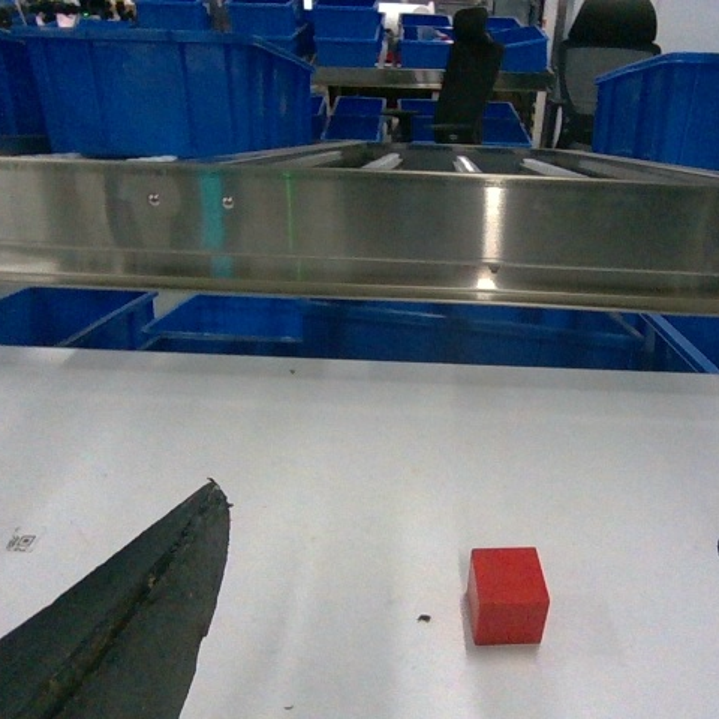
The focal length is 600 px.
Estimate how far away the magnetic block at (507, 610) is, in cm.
29.7
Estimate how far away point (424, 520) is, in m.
0.386
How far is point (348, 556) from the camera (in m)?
0.359
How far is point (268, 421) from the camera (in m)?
0.474
